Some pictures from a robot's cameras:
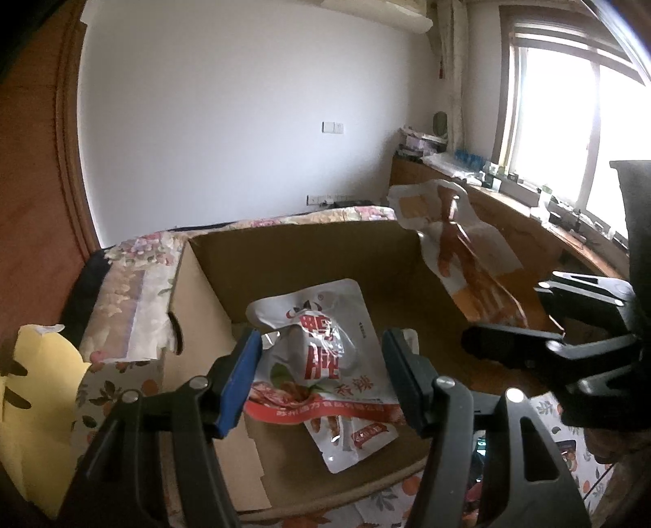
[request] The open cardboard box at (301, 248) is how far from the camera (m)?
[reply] About 0.27 meters
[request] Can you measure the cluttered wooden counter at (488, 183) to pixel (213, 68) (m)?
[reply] About 2.02 meters
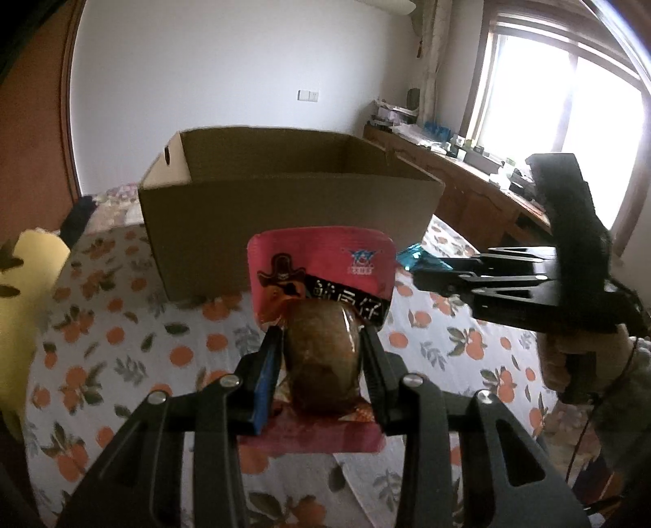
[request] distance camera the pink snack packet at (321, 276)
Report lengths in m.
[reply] About 0.12 meters
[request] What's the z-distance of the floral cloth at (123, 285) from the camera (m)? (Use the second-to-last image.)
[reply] About 0.63 meters
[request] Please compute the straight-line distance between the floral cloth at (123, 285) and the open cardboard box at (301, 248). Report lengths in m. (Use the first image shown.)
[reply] About 0.73 meters
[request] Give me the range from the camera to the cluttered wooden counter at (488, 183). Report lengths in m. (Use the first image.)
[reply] About 1.38 meters
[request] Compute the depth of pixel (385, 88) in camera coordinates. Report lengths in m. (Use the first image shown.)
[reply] About 1.60 meters
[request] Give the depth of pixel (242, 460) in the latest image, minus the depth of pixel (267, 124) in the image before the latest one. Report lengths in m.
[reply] -1.39 meters
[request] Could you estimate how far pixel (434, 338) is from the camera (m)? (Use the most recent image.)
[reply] About 0.24 meters
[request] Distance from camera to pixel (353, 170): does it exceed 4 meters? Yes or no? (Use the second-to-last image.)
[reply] No
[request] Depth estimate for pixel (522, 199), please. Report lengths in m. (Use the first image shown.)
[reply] About 1.26 meters
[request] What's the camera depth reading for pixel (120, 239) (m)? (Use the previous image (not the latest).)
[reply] About 1.51 meters
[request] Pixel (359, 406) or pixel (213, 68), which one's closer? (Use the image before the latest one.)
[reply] Pixel (359, 406)
